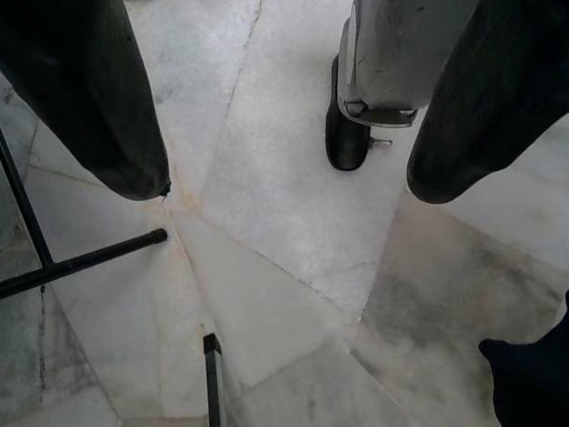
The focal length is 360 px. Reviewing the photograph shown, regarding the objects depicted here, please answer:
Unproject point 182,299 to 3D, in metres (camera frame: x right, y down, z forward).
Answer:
(-0.166, 0.140, 0.589)

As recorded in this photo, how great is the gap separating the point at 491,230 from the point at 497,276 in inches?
2.84

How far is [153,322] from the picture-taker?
23.31 inches

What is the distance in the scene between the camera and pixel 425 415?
566 mm

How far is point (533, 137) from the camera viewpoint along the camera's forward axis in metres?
0.07

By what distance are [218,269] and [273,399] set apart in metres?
0.23

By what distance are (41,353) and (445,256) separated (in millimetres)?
684

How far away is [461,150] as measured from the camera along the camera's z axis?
0.08 m

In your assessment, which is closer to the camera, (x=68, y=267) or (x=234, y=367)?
(x=68, y=267)

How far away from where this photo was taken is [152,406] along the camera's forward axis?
59.1cm

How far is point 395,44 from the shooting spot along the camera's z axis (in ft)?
0.56

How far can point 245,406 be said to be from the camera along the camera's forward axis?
0.58m

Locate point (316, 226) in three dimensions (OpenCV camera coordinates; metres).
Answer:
(0.050, 0.022, 0.577)

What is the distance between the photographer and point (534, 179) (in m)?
0.56

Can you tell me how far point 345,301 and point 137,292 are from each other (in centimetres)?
33.8

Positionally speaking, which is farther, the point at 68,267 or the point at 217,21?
the point at 217,21

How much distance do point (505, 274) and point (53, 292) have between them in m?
0.74

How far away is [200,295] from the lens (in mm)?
587

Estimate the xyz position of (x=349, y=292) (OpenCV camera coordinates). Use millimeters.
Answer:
(102, 126, 574)

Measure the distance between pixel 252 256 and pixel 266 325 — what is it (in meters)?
0.11

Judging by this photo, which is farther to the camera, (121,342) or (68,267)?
(121,342)
